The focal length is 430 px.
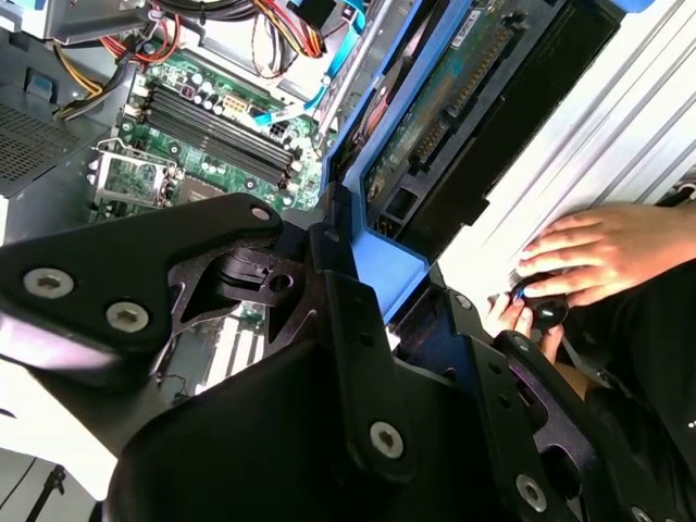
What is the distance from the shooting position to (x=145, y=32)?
328mm

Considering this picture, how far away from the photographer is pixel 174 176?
1.332 feet

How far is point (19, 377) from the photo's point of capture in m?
0.06

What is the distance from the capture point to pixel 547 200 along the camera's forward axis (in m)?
0.45

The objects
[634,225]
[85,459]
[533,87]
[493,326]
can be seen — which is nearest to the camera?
[85,459]

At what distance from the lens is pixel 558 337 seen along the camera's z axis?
49.9 centimetres

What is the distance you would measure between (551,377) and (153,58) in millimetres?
353

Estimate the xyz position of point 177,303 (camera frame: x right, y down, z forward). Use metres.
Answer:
(-0.036, 0.010, 0.091)

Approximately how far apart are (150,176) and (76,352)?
0.39 meters

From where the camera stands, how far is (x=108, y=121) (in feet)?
1.27

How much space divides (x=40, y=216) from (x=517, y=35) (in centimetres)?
35.0

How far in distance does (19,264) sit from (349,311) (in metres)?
0.06

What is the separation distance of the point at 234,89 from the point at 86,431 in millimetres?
356

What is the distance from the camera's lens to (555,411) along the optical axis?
10.2 cm

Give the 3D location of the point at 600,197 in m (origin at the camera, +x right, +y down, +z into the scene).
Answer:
(0.269, -0.065, 0.452)

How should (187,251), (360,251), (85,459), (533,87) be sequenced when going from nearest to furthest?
(85,459)
(187,251)
(533,87)
(360,251)

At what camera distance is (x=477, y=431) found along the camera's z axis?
0.08m

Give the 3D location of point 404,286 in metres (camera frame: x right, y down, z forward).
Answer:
(0.018, 0.009, 0.138)

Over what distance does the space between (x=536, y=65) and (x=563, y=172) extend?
1.232 ft

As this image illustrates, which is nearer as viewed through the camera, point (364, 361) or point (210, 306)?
point (364, 361)

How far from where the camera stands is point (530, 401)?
4.31 inches

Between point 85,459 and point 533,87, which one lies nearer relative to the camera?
point 85,459

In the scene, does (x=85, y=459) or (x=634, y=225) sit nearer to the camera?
(x=85, y=459)
